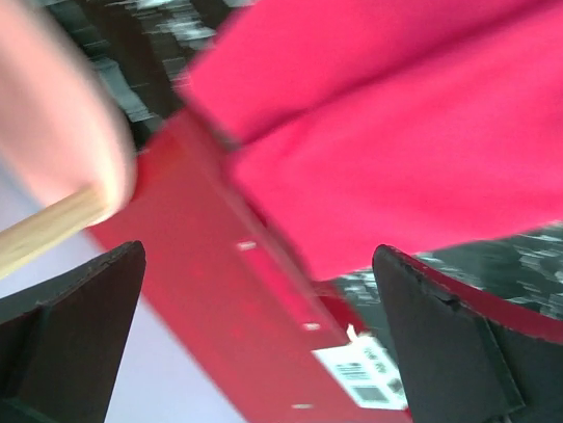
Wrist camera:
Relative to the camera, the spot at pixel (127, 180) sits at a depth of 34.2 centimetres.
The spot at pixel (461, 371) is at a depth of 8.9 centimetres.
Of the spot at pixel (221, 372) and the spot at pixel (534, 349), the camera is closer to the spot at pixel (534, 349).
